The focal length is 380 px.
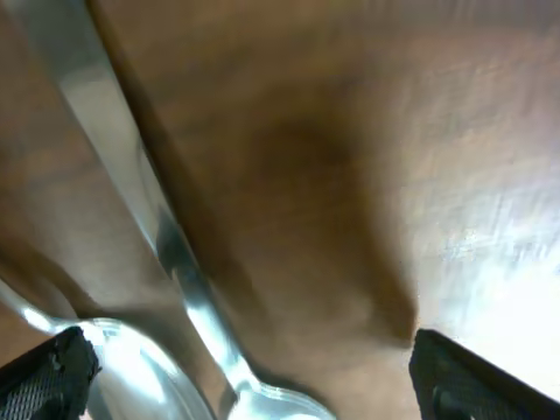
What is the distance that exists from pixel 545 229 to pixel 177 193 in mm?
89

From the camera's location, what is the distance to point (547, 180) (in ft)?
0.294

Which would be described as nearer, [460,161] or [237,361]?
[460,161]

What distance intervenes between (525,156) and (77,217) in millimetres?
112

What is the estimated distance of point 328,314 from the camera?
4.11 inches

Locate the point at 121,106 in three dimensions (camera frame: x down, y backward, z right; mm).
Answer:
(-25, -90, -39)

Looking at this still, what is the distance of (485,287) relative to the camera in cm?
9.9

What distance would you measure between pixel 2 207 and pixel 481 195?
4.95 inches

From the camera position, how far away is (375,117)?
0.087m

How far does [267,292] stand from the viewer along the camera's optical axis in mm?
103

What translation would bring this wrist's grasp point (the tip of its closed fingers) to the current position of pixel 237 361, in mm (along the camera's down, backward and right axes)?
(10, -17, -5)

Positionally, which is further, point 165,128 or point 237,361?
point 237,361

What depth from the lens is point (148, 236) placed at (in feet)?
0.330

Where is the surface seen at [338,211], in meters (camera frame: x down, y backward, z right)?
(0.000, -0.095, 0.014)

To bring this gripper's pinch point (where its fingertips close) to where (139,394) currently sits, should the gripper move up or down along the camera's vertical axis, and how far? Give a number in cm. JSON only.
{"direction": "down", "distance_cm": 2.4}

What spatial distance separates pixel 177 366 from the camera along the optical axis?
11.3 centimetres

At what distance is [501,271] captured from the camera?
0.319 feet

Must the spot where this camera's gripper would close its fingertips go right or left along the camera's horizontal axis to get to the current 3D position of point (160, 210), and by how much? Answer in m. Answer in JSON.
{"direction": "left", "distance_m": 0.024}

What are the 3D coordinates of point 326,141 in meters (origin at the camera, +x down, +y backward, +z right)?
(-0.016, -0.090, 0.011)

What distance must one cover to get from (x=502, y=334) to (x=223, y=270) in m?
0.075

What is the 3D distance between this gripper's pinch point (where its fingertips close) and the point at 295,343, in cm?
1.9

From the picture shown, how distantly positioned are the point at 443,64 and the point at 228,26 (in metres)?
0.047

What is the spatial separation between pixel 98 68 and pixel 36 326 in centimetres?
8.2

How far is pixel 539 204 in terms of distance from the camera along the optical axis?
9.2 centimetres
